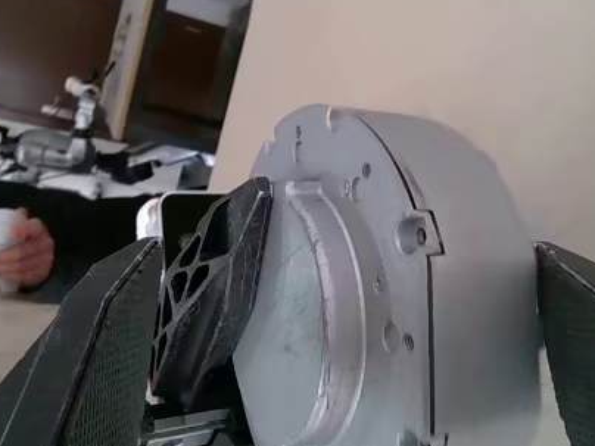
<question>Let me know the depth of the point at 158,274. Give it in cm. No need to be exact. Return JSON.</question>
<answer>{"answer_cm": 10}</answer>
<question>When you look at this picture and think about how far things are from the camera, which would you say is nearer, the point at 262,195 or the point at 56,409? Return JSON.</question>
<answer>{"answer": "point at 56,409"}</answer>
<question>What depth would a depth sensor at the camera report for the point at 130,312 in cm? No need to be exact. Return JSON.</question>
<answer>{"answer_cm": 9}</answer>
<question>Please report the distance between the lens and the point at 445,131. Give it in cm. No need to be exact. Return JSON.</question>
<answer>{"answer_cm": 11}</answer>
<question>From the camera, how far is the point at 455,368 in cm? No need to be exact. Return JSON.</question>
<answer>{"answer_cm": 9}</answer>
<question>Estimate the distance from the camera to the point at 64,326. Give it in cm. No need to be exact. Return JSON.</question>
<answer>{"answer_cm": 8}</answer>
